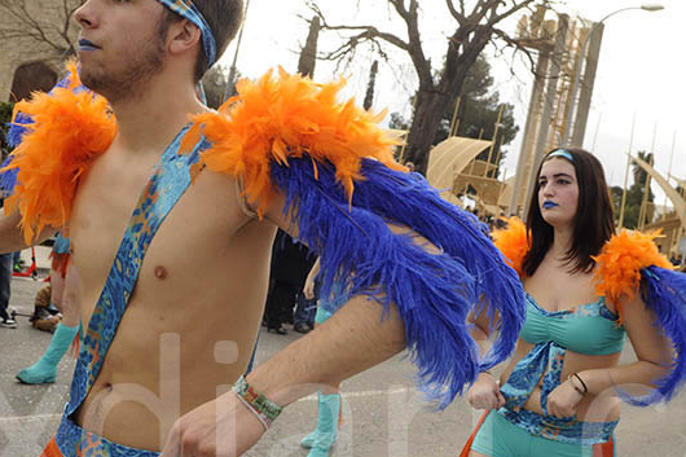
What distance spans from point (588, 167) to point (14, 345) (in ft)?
18.0

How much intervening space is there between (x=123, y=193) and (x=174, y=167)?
0.17m

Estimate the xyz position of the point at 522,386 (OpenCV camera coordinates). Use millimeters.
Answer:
(623, 549, 3001)

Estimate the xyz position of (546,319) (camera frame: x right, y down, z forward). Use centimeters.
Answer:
(75, 33, 315)

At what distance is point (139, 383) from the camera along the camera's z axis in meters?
1.74

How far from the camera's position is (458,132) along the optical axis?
5298 centimetres

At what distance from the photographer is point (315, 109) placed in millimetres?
1620

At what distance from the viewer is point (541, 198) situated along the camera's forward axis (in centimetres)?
330

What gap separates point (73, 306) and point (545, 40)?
22.2 m

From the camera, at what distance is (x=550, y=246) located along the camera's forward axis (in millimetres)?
3411

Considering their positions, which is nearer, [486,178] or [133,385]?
[133,385]

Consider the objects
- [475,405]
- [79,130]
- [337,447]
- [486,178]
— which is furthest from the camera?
[486,178]

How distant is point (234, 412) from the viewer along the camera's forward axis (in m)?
1.38

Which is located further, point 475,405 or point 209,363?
point 475,405

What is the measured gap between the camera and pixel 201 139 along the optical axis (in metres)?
1.78

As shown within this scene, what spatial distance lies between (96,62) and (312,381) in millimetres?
857

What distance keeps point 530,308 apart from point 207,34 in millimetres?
1794

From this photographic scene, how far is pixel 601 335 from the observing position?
309 cm

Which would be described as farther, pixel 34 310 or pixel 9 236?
pixel 34 310

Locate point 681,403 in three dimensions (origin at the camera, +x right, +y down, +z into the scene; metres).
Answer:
(4.17, 2.15, 10.66)

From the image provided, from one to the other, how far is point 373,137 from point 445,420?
611 centimetres

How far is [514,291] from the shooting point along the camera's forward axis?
5.35 ft

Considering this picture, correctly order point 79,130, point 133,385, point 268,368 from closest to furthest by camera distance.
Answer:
point 268,368, point 133,385, point 79,130
